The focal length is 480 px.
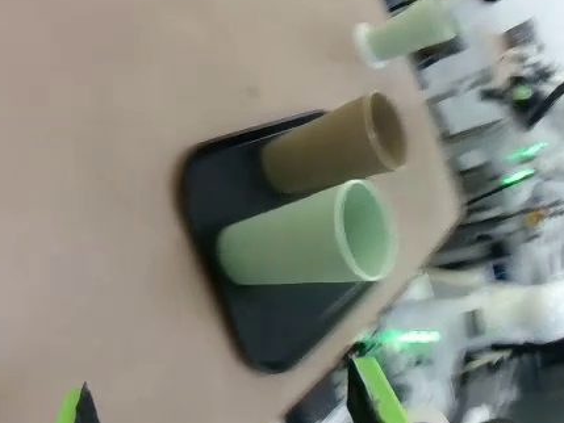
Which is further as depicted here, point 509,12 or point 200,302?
point 509,12

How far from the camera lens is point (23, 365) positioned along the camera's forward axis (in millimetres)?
313

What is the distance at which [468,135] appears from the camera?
2.371 m

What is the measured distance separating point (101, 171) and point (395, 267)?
514mm

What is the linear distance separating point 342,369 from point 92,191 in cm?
59.9

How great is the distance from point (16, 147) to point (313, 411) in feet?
2.006

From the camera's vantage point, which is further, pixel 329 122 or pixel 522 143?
pixel 522 143

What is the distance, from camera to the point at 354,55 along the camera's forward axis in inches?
32.25

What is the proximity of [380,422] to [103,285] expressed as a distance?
0.327 metres

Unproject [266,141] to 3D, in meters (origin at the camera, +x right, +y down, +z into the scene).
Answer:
(-0.018, -0.085, 0.573)

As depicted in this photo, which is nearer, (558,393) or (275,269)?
(275,269)

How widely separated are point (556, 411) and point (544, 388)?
374 mm

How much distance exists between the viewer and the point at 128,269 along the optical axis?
402 millimetres

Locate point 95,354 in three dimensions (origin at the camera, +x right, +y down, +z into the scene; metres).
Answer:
(-0.152, 0.120, 0.362)

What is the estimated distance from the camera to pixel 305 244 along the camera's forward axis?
0.395 m

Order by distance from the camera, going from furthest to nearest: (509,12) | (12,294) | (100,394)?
1. (509,12)
2. (100,394)
3. (12,294)

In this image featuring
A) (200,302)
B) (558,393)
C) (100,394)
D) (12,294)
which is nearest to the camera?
(12,294)

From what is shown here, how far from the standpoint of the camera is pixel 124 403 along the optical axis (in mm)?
371

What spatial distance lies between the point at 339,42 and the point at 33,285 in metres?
0.651

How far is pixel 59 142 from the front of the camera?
37.2 cm

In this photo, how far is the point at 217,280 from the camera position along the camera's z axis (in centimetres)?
46.8

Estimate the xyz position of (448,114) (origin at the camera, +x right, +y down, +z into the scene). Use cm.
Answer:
(106.7, -60.1, 286.2)

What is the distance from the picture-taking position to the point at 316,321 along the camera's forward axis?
0.574 meters
